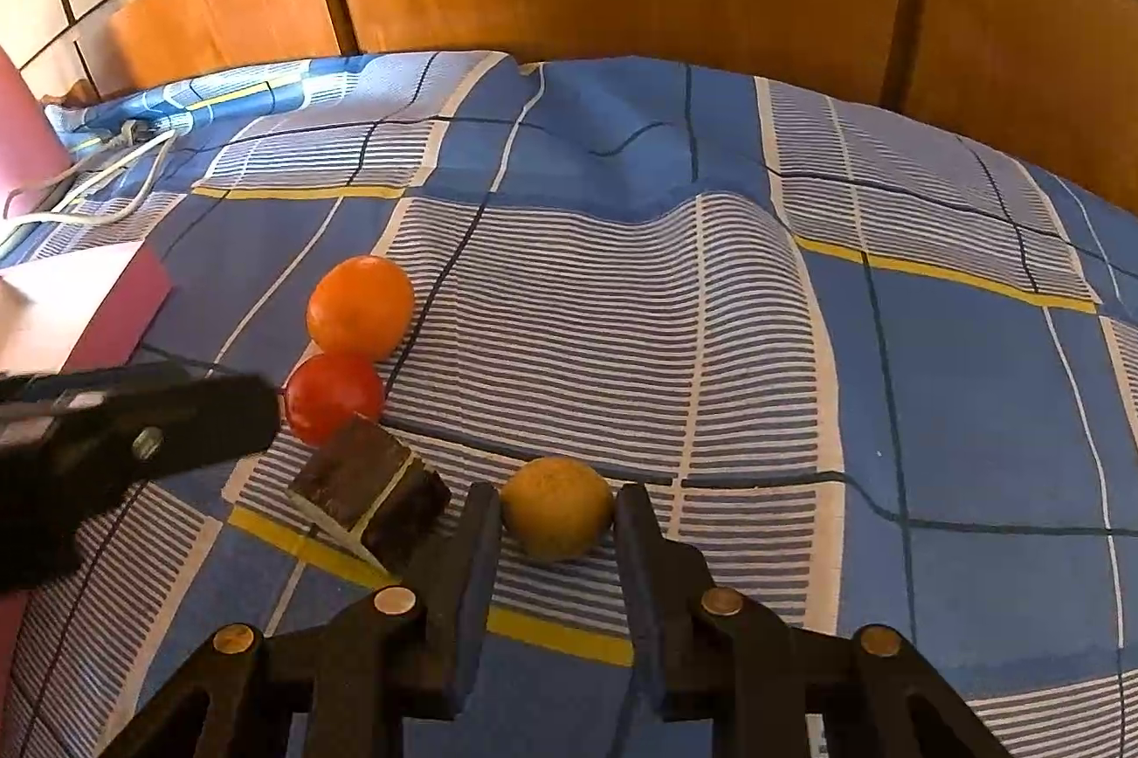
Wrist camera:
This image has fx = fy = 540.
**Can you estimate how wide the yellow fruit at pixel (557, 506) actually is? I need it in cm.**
The yellow fruit at pixel (557, 506) is approximately 2.5 centimeters in width.

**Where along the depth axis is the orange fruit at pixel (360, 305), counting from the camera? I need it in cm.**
The orange fruit at pixel (360, 305) has a depth from the camera of 15.9 centimeters.

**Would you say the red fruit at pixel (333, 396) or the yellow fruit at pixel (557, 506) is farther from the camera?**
Between the red fruit at pixel (333, 396) and the yellow fruit at pixel (557, 506), the object deeper in the scene is the red fruit.

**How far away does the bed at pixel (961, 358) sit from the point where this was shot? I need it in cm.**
The bed at pixel (961, 358) appears at a camera distance of 15.2 centimeters.

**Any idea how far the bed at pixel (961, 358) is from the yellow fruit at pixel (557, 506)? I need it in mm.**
Between the bed at pixel (961, 358) and the yellow fruit at pixel (557, 506), the distance is 152 millimeters.

